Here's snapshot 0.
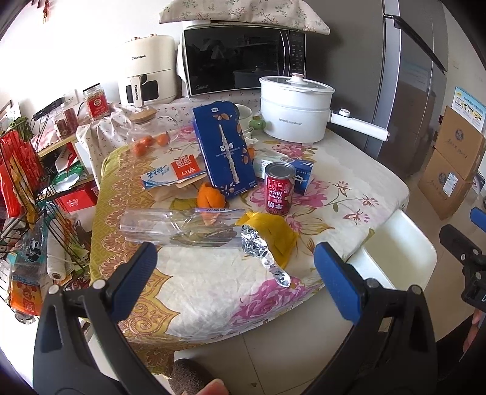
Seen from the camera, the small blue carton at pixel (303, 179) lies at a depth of 13.7 inches.
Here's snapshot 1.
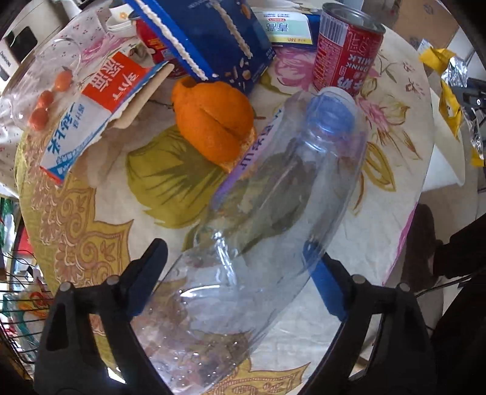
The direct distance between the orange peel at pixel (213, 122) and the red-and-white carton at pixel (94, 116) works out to 4.1 inches.
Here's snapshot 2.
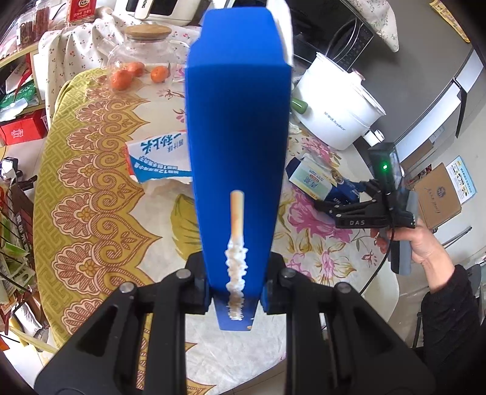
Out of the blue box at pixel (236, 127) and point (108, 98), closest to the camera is the blue box at pixel (236, 127).
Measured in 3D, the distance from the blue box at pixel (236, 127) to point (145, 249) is 6.9 inches.
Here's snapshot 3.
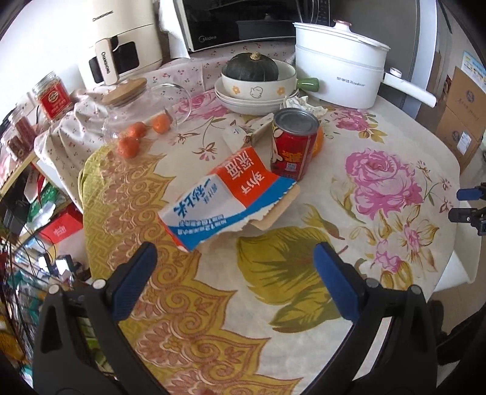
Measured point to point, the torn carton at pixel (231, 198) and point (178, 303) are 4.9 inches apart.
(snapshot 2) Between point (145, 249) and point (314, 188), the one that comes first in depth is point (145, 249).
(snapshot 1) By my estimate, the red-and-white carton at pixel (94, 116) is 4.4 inches from the camera.
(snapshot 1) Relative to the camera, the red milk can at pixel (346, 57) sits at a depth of 3.5 inches.
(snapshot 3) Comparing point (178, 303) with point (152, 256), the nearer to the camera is point (152, 256).
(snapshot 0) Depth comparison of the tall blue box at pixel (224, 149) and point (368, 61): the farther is point (368, 61).
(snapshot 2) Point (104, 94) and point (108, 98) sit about 0.8 inches from each other.
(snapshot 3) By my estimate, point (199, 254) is 7.6 inches from the camera.
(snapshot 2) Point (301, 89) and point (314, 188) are 10.5 inches apart.
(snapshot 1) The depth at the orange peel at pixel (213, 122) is 4.3 inches.
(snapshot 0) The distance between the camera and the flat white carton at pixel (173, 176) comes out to 14.8 inches.
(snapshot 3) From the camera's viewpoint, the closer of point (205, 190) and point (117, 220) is point (205, 190).
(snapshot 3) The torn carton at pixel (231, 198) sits 7.5 inches from the camera.
